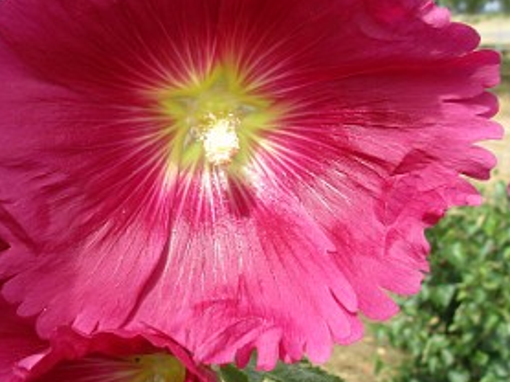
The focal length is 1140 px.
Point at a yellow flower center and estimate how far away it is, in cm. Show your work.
Location: (215, 120)
Opposite edges: (166, 131), (272, 107)
Apparent size = √((272 − 166)² + (131 − 107)²) = 109 px
Real size ≈ 2.2 cm
Depth = focal length × real size / apparent size = 1140 × 2.2 / 109 = 23.0 cm
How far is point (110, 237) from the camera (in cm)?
20.3
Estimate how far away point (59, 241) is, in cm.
19.5
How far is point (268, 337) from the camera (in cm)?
18.8
